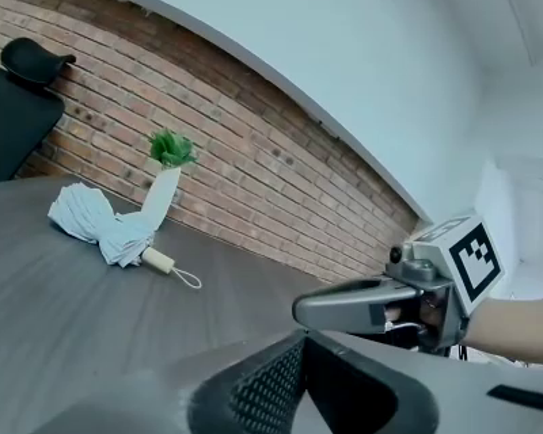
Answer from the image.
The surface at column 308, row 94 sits 734 mm from the camera.
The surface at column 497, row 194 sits 1068 mm from the camera.
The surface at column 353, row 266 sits 1171 mm from the camera.
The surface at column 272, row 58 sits 667 mm from the camera.
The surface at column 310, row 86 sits 729 mm from the camera.
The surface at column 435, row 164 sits 1036 mm from the camera.
